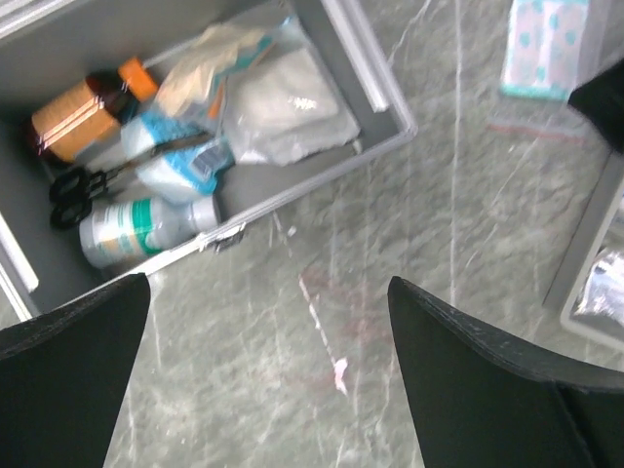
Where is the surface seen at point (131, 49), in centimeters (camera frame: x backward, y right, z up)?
(-30.4, -13.5, 13.8)

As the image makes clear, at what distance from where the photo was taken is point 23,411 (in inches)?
2.95

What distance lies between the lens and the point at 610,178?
0.366m

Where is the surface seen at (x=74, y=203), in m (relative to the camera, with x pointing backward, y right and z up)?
(-0.311, -0.183, 0.024)

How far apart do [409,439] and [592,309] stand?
0.639 feet

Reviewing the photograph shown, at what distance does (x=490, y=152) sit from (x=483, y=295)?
4.92 inches

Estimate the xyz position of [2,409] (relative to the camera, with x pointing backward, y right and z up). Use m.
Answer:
(-0.069, -0.054, -0.031)

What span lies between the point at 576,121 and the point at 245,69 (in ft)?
0.944

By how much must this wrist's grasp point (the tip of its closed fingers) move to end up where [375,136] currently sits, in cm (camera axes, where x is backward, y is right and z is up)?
(-14.4, 5.9, 8.6)

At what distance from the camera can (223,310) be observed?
35.8cm

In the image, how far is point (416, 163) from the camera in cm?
36.6

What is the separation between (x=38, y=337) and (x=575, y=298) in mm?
408

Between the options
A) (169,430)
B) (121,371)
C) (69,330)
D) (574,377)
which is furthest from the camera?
(169,430)

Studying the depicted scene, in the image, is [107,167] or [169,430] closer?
[107,167]

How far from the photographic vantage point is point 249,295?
14.15 inches

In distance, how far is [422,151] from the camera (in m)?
0.366

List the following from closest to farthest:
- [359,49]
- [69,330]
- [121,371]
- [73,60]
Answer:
[69,330] < [121,371] < [359,49] < [73,60]

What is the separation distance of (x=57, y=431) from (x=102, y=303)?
32 mm

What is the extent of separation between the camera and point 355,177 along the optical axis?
362 millimetres

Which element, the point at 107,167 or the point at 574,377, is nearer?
the point at 574,377

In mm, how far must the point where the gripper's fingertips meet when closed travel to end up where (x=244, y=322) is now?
223

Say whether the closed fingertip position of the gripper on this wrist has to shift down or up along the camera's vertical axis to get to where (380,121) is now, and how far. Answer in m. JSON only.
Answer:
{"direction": "up", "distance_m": 0.090}

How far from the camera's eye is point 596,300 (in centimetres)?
37.4

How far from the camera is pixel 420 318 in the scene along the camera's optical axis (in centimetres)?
11.7

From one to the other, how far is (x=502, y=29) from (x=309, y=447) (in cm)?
39.9

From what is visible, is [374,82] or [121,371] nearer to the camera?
[121,371]

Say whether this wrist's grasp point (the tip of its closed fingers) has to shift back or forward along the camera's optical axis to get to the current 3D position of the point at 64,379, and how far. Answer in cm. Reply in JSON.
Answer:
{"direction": "back", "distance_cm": 5.9}
